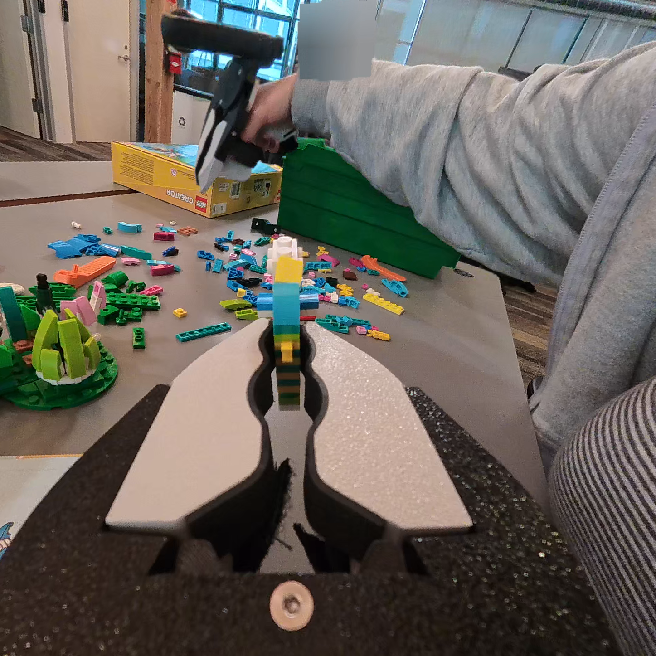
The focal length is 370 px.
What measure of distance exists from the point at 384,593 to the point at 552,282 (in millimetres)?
369

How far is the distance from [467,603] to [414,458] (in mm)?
28

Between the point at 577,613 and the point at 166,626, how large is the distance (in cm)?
5.7

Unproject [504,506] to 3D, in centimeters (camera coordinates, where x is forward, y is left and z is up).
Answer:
(6.9, -3.1, -3.3)

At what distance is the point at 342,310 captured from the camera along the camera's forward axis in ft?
1.318

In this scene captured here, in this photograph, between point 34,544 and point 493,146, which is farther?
point 493,146

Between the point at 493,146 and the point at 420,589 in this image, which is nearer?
the point at 420,589

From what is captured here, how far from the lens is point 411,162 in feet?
1.249

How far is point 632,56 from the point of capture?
0.277 meters

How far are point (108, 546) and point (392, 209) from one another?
0.544 meters

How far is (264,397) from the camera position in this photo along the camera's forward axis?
0.099 meters

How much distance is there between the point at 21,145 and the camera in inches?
126.74

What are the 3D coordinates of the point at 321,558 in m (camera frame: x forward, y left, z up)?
(0.162, 0.004, -0.107)

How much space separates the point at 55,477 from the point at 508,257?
0.385 meters

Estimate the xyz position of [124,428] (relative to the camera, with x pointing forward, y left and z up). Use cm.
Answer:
(7.6, 4.6, -2.3)

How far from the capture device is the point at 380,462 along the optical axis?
0.074 m

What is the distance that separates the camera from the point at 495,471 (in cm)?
7.6

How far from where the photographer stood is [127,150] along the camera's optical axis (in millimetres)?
549

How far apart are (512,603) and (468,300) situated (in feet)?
1.741

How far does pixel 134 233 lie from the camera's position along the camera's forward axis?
0.424 meters
